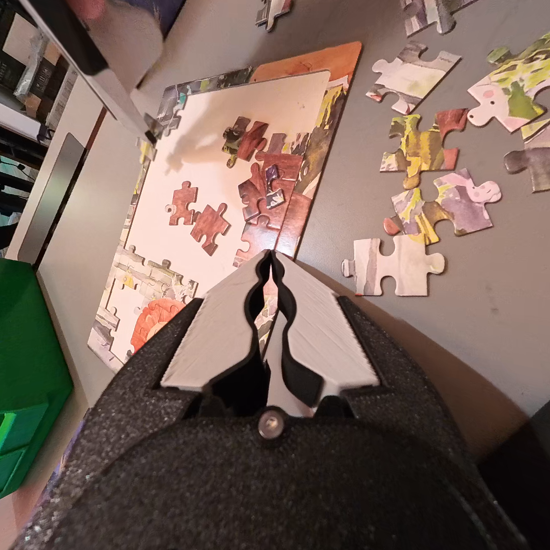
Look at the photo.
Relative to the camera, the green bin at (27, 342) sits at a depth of 27.3 cm.
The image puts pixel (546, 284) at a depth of 9.3 cm.
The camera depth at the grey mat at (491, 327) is 9.9 cm.
